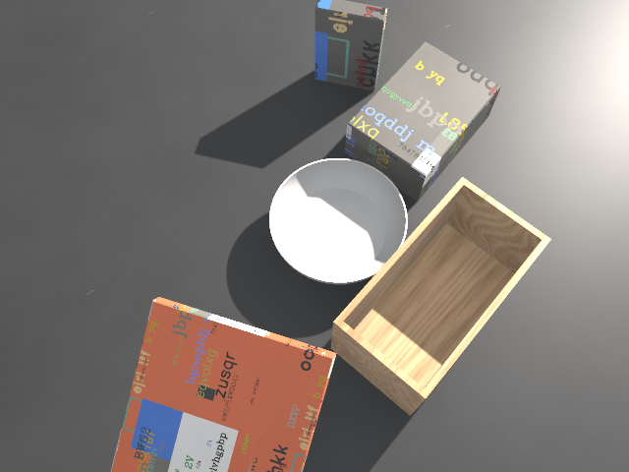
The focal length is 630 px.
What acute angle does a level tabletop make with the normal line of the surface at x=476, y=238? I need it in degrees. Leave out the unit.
1
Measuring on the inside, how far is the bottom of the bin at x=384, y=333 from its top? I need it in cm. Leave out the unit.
4.9
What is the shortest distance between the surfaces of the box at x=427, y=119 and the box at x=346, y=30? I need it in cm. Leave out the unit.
1.4
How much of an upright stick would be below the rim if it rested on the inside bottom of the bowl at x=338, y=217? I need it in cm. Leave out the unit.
1.7
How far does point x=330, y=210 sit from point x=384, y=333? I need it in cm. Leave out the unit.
8.2
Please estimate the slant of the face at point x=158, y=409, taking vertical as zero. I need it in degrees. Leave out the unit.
60
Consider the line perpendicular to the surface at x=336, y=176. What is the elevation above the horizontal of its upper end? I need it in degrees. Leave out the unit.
39
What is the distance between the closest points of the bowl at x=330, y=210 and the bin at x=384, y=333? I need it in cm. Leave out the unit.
0.3
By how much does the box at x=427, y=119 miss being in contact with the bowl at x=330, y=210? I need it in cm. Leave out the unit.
0.9
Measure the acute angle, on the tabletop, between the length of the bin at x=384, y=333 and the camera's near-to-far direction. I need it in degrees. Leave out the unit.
41
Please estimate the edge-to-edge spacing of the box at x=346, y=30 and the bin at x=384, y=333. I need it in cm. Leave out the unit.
10.4
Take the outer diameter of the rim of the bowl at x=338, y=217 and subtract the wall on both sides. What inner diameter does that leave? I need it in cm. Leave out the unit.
7.8
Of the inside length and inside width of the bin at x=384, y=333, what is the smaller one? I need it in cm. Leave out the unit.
5.0
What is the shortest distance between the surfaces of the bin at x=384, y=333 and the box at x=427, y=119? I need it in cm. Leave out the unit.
1.9
